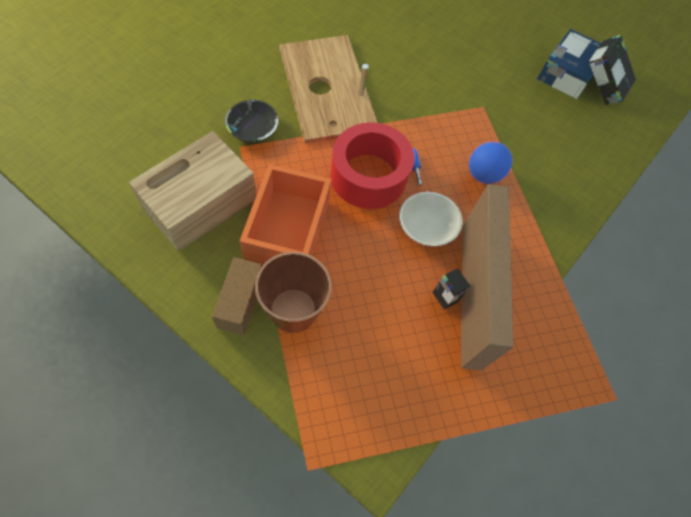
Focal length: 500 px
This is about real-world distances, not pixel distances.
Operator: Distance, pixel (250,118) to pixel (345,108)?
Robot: 5.7 in
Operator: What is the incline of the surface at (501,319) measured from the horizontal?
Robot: 0 degrees
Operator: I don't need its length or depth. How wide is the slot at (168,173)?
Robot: 0.7 in
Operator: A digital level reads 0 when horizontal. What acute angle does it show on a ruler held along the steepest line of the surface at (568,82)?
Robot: 90 degrees
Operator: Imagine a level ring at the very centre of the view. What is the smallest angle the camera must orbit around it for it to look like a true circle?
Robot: 28 degrees
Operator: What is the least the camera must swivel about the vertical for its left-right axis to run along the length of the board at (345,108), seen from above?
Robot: 76 degrees
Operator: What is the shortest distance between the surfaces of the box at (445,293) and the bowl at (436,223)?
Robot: 1.9 in
